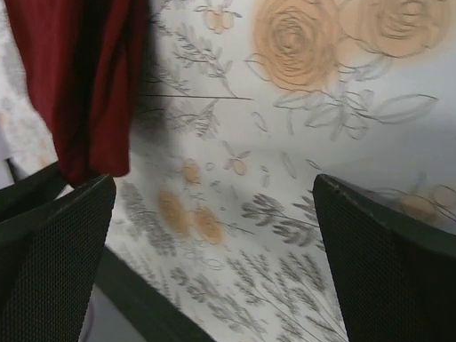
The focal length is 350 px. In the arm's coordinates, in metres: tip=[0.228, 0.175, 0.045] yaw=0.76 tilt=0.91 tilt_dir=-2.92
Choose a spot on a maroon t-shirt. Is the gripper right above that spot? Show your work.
Maroon t-shirt: pixel (76, 36)
Spot straight below the gripper: (267, 155)
Error right in the image ≈ -0.095 m
Error up in the image ≈ 0.050 m
Image right, in the arm's axes = (cos(yaw), sin(yaw)) = (cos(0.76), sin(0.76)) = (0.725, 0.689)
Image up, in the arm's axes = (-sin(yaw), cos(yaw)) = (-0.689, 0.725)
Move = error right · image right + error up · image up = -0.095 · (0.725, 0.689) + 0.050 · (-0.689, 0.725) = (-0.103, -0.029) m
Goal = tip + move = (0.228, 0.175) + (-0.103, -0.029) = (0.125, 0.146) m
Distance to move = √((-0.103)² + (-0.029)²) = 0.107 m
Lined up (within 0.02 m)? 0.107 ≥ 0.02, so no
